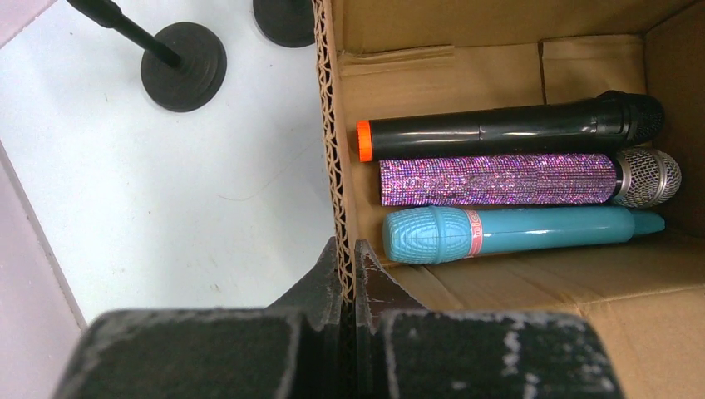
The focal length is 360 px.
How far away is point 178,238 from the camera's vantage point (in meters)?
0.420

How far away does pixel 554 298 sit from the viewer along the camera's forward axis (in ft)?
0.678

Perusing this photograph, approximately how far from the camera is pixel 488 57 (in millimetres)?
306

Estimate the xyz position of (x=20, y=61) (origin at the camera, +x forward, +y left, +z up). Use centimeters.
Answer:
(49.2, 46.3, 19.2)

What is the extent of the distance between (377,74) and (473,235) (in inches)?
6.10

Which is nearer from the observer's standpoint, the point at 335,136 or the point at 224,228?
the point at 335,136

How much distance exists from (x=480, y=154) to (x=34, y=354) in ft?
1.803

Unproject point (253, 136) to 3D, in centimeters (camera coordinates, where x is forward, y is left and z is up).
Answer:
(41.4, 11.8, 7.3)

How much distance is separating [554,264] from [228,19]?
0.441 m

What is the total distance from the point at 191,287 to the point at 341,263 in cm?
36.3

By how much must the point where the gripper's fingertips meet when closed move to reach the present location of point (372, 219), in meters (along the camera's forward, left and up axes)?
(0.147, -0.016, 0.003)

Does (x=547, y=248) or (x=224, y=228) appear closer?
(x=547, y=248)

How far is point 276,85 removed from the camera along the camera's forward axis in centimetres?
41.5

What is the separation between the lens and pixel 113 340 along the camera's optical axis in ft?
0.107

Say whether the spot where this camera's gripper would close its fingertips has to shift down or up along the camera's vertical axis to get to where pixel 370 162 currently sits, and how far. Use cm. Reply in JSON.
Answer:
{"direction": "up", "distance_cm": 5.0}

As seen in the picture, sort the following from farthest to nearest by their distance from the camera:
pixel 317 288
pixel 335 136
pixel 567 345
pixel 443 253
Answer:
1. pixel 443 253
2. pixel 335 136
3. pixel 317 288
4. pixel 567 345

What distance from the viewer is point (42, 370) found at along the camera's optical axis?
0.421 meters

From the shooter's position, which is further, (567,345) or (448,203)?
(448,203)

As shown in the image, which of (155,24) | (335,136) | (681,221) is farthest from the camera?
(155,24)

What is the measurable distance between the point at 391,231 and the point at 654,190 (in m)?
0.208

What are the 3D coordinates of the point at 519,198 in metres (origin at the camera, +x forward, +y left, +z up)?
(0.279, -0.128, 0.001)

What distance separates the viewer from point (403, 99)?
0.997 ft

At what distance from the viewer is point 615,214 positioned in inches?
11.05

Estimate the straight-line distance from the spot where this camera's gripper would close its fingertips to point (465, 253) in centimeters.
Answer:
15.1

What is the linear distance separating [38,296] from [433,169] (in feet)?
1.746

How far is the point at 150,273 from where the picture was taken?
1.388ft

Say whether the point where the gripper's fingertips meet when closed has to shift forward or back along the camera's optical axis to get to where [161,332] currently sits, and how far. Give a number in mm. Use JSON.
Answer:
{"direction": "back", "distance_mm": 116}
